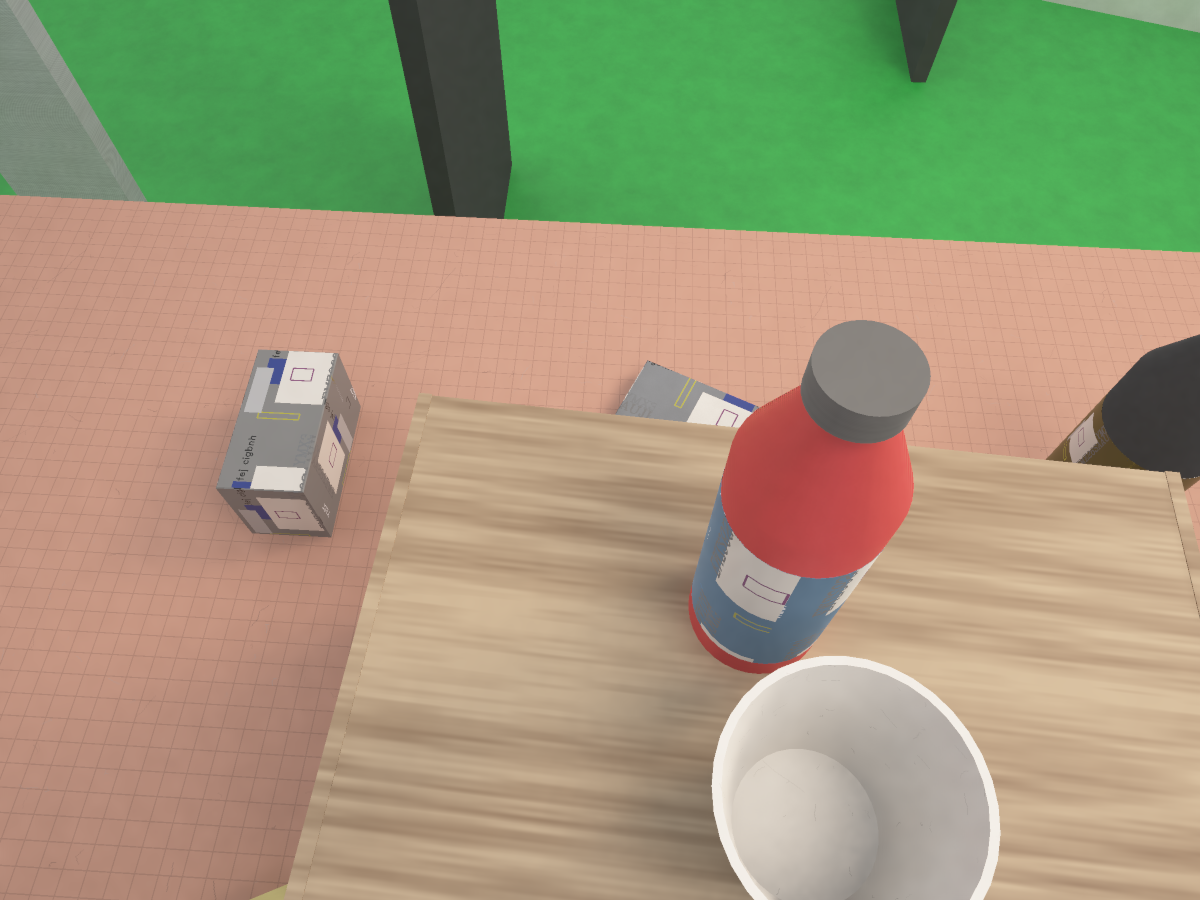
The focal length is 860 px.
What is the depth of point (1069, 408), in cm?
74.2
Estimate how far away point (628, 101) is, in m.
2.210
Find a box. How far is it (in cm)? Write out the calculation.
Location: (291, 444)
Endpoints: (269, 533), (309, 352)
Size in the image = sqrt((309 - 269)^2 + (533 - 352)^2) = 185 px
Real size: about 14.2 cm
Depth = focal length * real size / size in the image = 860 * 14.2 / 185 = 66.0 cm
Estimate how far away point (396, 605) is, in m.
0.375
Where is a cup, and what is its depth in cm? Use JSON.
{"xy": [853, 789], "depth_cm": 33.5}
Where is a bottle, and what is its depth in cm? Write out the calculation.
Location: (809, 498)
Endpoints: (733, 439), (882, 548)
Size in the image = sqrt((882 - 733)^2 + (548 - 439)^2) = 185 px
Real size: about 5.4 cm
Depth = focal length * real size / size in the image = 860 * 5.4 / 185 = 25.1 cm
